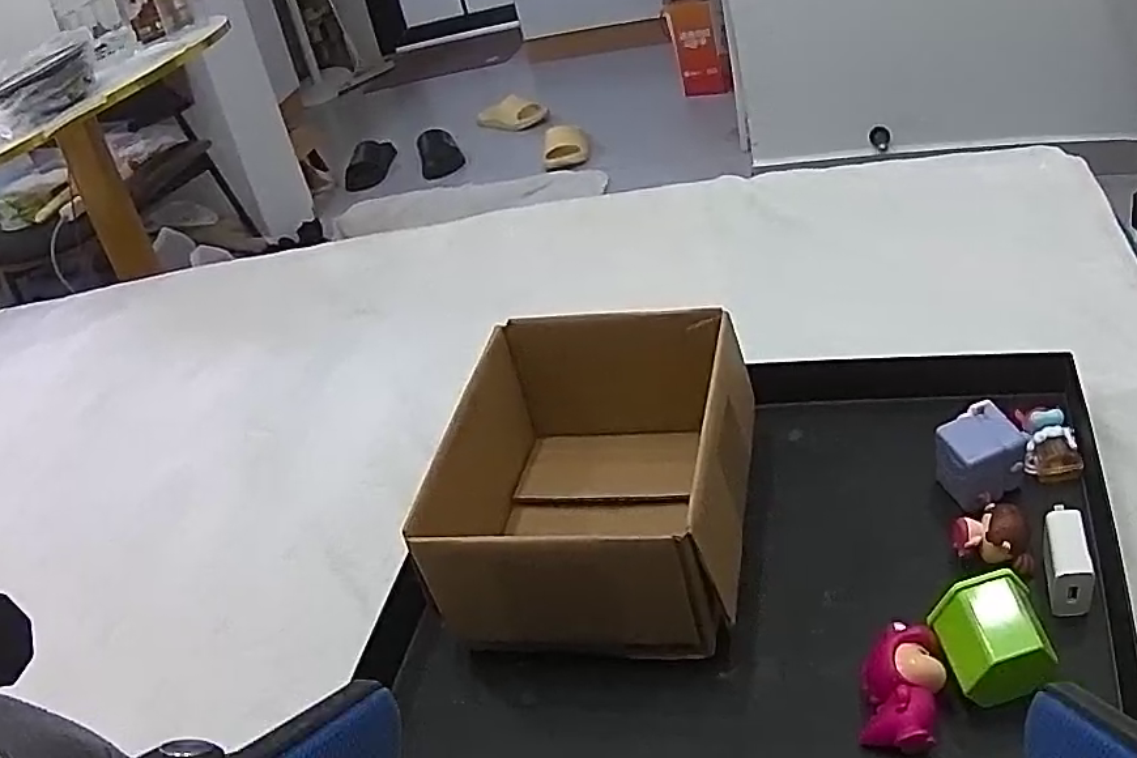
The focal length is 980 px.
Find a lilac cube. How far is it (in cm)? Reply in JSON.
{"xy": [976, 448], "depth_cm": 54.1}
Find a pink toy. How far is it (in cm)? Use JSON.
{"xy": [903, 673], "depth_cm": 45.1}
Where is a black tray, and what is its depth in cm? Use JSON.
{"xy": [729, 756], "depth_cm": 46.6}
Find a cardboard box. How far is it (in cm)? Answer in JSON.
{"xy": [584, 495], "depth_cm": 60.8}
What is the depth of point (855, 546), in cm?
55.9
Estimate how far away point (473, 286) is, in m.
0.89
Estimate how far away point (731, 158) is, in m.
2.10
